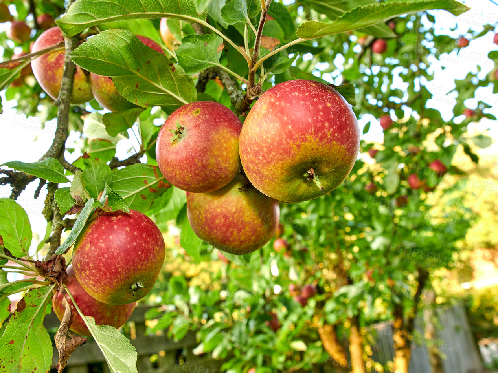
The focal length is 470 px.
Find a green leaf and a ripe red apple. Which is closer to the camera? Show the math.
Green leaf: at (381, 12), depth ~ 23.9 cm
Ripe red apple: at (299, 141), depth ~ 28.2 cm
Compare the depths: 23.9 < 28.2
Answer: green leaf
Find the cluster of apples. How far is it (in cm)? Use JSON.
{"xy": [257, 160], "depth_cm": 29.7}
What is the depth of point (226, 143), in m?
0.321
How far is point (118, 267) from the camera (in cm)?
30.3
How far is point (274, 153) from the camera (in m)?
0.286
